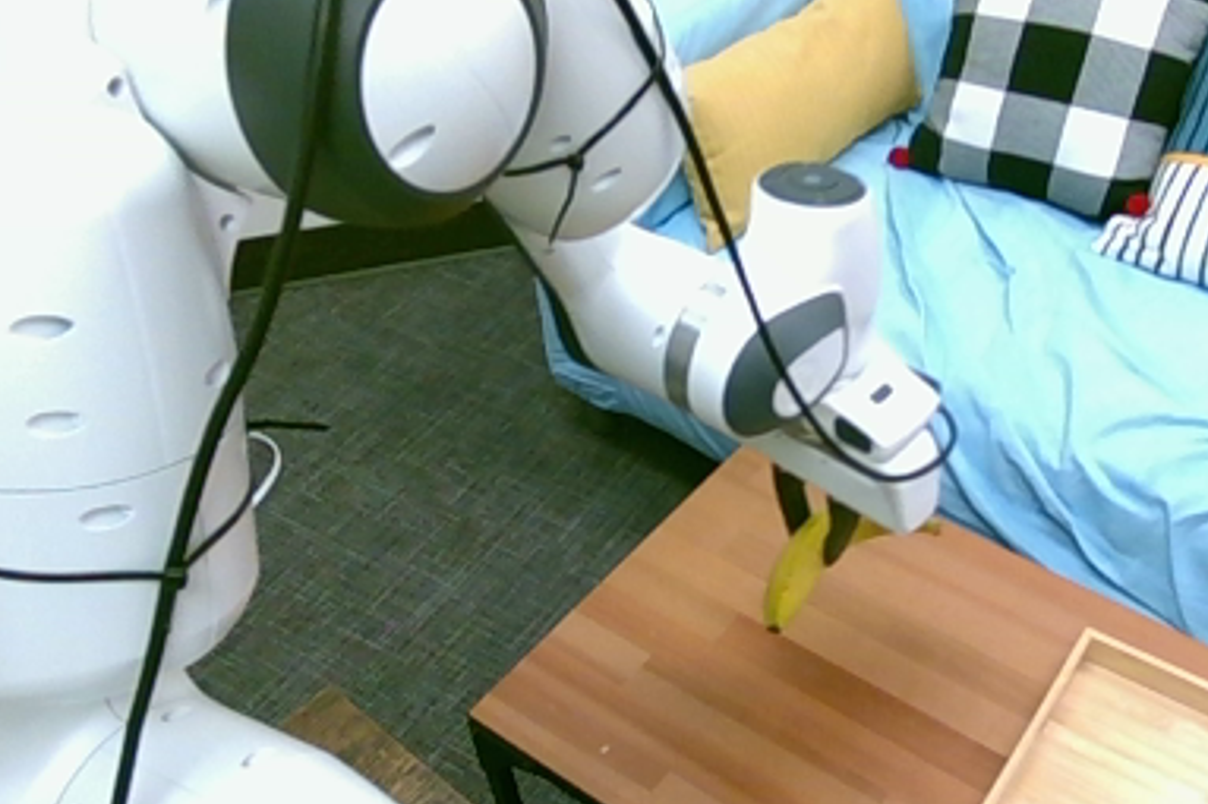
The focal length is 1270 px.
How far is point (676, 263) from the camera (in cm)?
81.2
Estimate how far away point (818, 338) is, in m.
0.775
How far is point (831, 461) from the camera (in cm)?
94.5
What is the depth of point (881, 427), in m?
0.872
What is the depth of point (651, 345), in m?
0.794
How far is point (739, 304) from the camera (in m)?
0.775
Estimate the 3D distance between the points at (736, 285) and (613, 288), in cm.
7.8
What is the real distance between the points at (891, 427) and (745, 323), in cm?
15.6
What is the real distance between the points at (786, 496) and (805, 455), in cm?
7.4
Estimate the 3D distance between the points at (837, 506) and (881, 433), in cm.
12.8
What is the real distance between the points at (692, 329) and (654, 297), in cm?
3.6
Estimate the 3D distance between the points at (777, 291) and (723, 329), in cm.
4.1
